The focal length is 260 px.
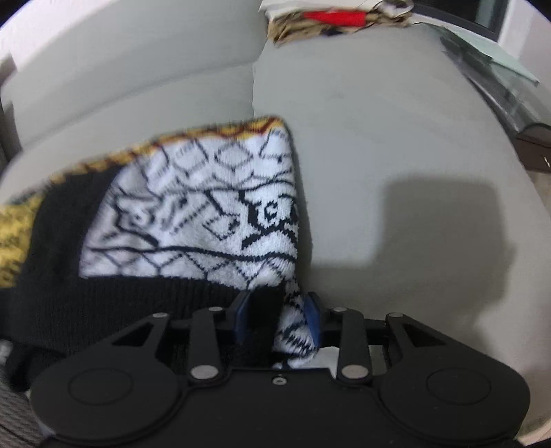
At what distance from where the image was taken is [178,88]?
40.6 cm

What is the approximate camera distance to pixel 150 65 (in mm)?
376

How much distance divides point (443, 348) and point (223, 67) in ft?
1.707

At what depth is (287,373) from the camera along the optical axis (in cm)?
5.9

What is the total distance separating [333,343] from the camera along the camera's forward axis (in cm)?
9.2

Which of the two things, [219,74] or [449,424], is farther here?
[219,74]

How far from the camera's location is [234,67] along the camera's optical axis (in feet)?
1.320

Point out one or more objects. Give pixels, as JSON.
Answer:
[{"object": "dark glass-topped table", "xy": [499, 75]}, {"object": "sweater", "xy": [206, 214]}]

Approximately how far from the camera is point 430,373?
0.051 meters

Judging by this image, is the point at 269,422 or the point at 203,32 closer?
the point at 269,422

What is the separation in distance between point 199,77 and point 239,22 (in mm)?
135

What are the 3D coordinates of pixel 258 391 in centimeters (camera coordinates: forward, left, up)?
(5.2, 0.5, -3.5)

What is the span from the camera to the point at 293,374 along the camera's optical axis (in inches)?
2.30

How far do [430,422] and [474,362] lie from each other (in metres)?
0.028

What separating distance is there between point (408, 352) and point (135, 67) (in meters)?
0.592

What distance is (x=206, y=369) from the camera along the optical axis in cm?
5.7

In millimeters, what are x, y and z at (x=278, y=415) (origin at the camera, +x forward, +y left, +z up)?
(44, 0, -36)

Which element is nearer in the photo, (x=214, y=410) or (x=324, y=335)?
(x=214, y=410)
